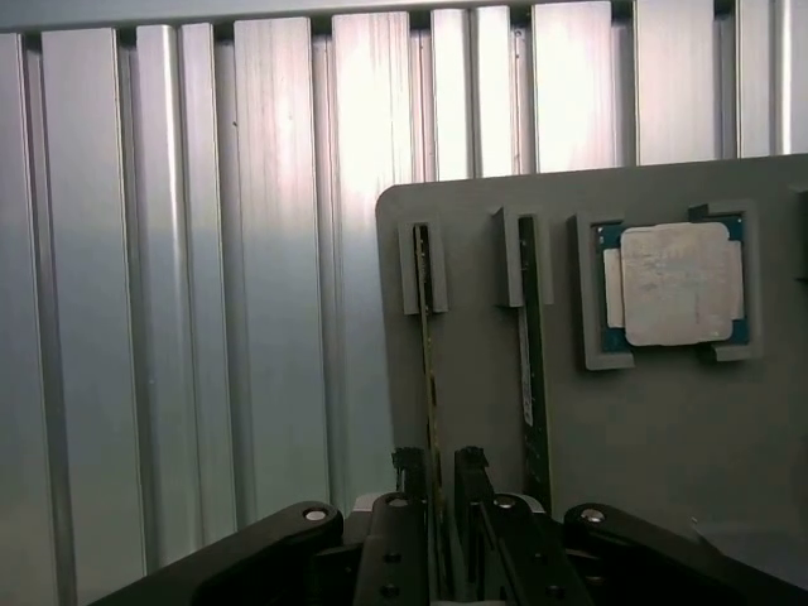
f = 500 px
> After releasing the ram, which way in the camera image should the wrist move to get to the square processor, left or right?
right
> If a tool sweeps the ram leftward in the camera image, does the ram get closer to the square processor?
no
